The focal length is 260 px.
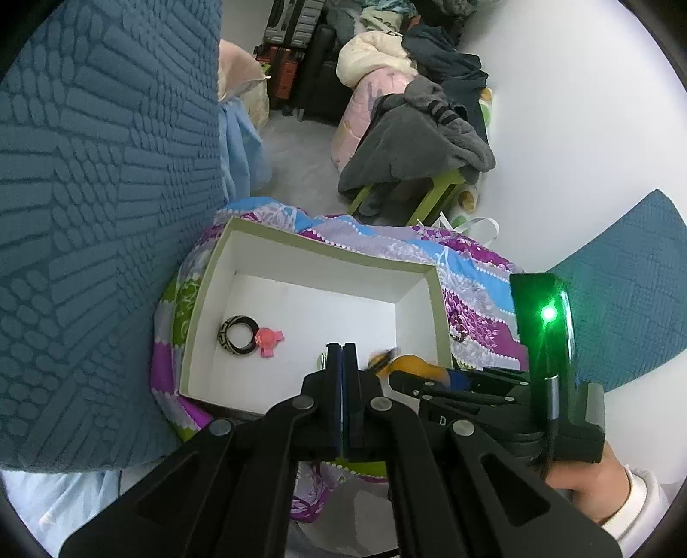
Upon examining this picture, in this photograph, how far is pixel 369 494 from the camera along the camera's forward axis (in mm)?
569

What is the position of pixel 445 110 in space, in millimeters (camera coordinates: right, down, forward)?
(307, -506, 605)

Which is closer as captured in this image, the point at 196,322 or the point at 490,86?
the point at 196,322

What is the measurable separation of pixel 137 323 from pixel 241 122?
1.246 ft

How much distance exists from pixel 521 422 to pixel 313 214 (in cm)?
97.8

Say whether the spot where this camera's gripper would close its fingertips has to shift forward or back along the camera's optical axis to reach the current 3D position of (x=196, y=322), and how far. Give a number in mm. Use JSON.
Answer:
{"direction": "forward", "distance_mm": 63}

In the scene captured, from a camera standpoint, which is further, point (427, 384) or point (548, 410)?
point (427, 384)

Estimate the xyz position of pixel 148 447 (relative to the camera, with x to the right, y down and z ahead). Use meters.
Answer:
(-0.163, 0.140, 0.147)

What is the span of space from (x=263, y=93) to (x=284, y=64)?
2.703 feet

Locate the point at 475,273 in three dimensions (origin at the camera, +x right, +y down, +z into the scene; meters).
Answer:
(0.264, -0.020, 0.466)

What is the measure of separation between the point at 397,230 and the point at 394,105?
47.2cm

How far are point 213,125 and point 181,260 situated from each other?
0.151 meters

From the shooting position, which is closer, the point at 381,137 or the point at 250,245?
the point at 250,245

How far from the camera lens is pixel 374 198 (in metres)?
0.934

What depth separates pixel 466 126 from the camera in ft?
2.103

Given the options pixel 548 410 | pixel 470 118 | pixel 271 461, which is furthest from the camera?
pixel 470 118

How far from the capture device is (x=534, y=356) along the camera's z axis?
10.5 cm

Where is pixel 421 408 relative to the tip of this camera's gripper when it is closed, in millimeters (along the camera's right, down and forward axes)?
(48, 38, 7)

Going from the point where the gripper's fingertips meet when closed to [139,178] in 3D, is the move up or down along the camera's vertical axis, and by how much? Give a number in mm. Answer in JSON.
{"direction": "up", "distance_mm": 107}

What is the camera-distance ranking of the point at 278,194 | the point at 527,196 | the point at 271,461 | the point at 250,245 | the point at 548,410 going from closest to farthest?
the point at 271,461 < the point at 548,410 < the point at 250,245 < the point at 527,196 < the point at 278,194

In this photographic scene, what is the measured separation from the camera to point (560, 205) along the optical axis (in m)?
0.531

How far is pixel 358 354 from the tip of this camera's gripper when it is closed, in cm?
21.2

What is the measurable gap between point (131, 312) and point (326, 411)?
0.560 feet

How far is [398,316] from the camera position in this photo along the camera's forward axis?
367mm

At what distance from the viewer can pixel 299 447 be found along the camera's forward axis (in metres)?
0.061

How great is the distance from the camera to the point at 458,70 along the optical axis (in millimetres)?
699

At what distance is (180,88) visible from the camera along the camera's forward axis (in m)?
0.134
